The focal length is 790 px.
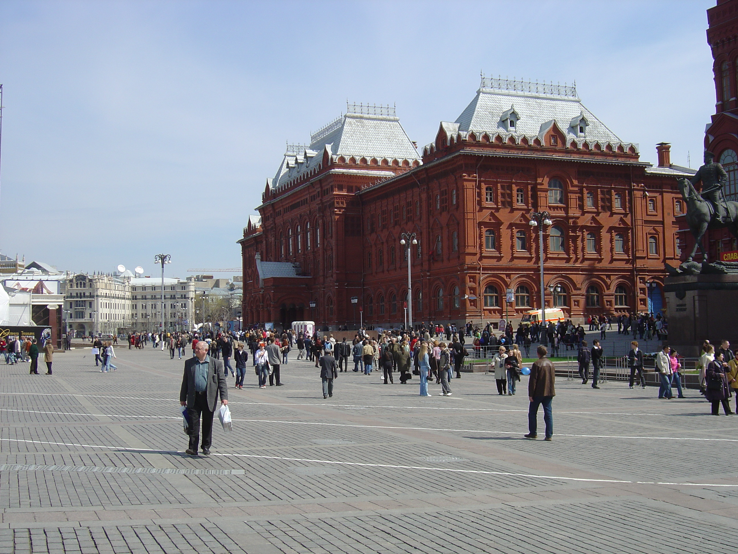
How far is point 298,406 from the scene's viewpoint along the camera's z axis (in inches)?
879

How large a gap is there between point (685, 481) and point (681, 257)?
182 ft

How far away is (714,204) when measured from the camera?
32.3 m

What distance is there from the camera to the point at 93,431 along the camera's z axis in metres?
16.3

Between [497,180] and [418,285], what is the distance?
1269 cm

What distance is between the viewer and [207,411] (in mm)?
13117

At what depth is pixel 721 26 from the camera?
5328 centimetres

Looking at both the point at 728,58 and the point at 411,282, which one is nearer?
the point at 728,58

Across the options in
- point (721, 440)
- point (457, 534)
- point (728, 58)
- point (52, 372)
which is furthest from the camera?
point (728, 58)

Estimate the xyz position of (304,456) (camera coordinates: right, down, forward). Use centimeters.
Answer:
(-107, 300, 1317)

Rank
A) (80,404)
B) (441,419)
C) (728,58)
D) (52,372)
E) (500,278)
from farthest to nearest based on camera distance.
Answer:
1. (500,278)
2. (728,58)
3. (52,372)
4. (80,404)
5. (441,419)

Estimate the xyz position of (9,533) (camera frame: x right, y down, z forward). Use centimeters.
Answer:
(-365, 260, 802)

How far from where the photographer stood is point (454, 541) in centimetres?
807

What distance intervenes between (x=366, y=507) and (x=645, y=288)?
68.7 meters

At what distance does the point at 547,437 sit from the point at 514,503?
5604 millimetres

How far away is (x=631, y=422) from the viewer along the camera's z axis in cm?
1817

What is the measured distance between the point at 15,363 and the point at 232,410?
3697 centimetres

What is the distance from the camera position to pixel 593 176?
71.4m

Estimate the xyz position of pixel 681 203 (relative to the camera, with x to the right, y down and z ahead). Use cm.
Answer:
(3083, -730, 7806)

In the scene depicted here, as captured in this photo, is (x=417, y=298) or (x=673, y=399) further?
(x=417, y=298)

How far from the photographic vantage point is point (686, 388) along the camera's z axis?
89.7 feet

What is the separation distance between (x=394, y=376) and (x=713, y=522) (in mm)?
28289

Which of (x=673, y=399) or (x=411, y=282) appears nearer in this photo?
(x=673, y=399)
